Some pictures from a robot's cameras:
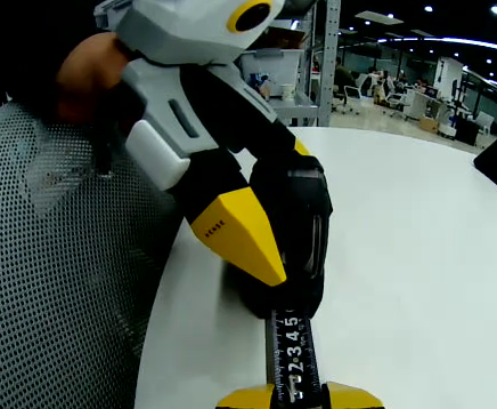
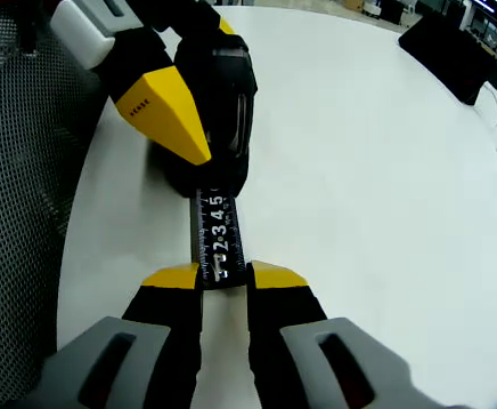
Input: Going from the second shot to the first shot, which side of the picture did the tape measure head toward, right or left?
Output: Right
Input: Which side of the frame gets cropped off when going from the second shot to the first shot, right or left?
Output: Right
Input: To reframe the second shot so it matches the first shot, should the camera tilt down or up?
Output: Up
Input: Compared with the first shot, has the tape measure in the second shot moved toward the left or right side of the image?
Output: Left
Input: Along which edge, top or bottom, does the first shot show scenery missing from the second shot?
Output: Top
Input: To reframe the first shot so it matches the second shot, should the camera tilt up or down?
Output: Down
